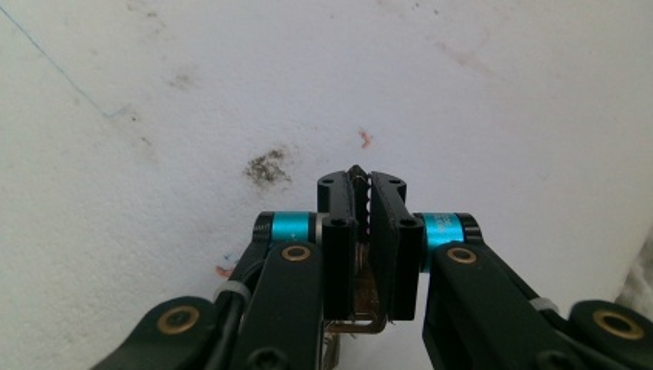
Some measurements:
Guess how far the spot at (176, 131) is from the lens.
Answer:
approx. 7 in
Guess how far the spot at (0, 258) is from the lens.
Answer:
approx. 6 in
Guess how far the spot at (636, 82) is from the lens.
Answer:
approx. 9 in
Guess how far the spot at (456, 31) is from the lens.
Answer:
approx. 9 in
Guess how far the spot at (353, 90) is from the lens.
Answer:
approx. 8 in
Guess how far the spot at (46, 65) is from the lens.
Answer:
approx. 7 in
